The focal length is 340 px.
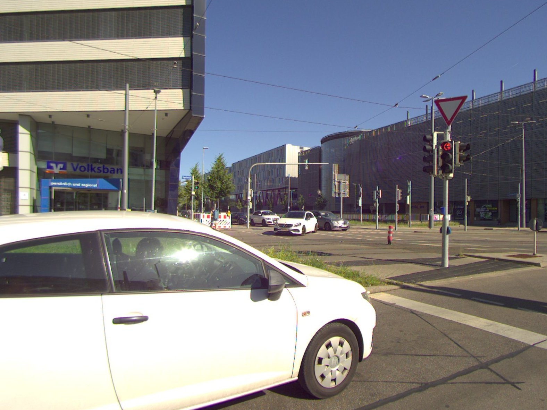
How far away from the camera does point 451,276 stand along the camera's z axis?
24.3 ft

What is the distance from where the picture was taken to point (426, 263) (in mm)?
8974

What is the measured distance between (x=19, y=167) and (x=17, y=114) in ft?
12.8

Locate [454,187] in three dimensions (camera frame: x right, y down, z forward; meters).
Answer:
(36.74, -3.48, 68.61)

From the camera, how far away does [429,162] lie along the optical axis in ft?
30.0

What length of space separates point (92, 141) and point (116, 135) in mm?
2122

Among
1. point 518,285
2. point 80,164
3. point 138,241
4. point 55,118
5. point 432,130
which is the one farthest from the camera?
point 80,164

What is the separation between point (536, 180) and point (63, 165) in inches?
2628

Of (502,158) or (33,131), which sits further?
(502,158)

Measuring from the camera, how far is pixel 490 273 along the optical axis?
7.79m

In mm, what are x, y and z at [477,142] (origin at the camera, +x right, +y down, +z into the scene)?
(39071, -11506, 64721)

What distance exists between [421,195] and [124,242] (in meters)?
80.9

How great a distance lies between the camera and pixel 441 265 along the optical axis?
8682 millimetres

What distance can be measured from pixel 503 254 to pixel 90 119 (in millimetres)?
30153

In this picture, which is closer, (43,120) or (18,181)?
(18,181)

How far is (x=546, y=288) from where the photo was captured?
6.43 m

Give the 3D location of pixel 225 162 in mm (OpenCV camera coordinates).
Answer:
(-5147, -4380, 36983)

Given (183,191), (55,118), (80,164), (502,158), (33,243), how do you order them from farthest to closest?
(502,158), (183,191), (80,164), (55,118), (33,243)

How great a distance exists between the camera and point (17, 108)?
26.4 m

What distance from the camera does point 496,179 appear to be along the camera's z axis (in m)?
61.3

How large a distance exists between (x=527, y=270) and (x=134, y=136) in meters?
32.6

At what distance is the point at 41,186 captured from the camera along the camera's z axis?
27335 millimetres

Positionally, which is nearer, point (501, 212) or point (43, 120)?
point (43, 120)
